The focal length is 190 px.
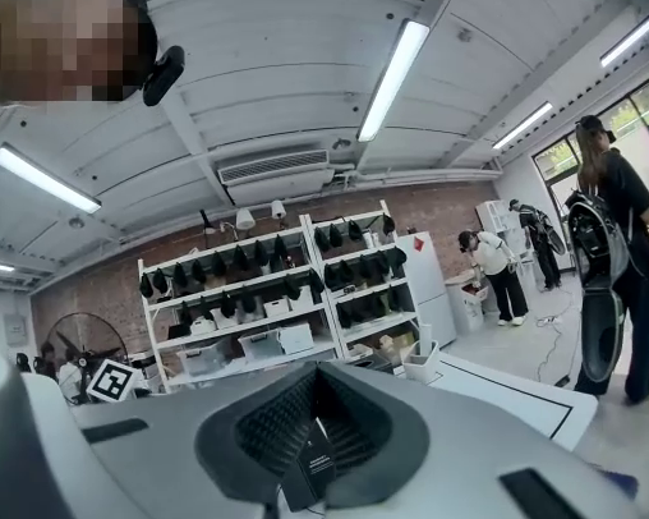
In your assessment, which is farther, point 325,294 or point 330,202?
point 330,202

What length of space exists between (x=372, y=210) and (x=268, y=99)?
2.252 meters

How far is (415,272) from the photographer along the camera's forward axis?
7.618ft

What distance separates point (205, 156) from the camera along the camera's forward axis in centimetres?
171.6

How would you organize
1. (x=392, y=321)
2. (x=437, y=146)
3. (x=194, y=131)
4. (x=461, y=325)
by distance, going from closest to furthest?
1. (x=194, y=131)
2. (x=392, y=321)
3. (x=461, y=325)
4. (x=437, y=146)

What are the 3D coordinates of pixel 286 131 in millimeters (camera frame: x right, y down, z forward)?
(-430, -1512, 2042)

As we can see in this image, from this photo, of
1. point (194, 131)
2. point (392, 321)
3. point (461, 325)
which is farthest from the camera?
point (461, 325)

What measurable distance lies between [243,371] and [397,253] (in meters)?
2.180

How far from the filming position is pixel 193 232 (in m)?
2.726

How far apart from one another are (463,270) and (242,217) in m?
3.920

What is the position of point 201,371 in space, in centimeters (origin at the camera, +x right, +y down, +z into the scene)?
(-134.4, 120.8, 169.5)

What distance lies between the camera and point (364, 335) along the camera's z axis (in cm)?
205.8

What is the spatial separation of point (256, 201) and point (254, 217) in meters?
0.273

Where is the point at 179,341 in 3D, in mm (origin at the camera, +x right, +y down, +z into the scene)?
(-1649, 921, 1771)

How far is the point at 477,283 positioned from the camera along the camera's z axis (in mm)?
2495

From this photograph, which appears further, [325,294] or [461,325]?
[461,325]

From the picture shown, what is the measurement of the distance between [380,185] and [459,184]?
7.491 ft

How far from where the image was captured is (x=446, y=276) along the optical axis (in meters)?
3.250

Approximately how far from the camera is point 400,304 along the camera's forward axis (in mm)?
2420

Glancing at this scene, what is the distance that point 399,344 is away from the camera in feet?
7.404

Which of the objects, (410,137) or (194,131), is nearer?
(194,131)

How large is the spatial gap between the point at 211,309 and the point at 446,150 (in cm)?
459.1

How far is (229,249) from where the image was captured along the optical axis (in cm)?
204.1
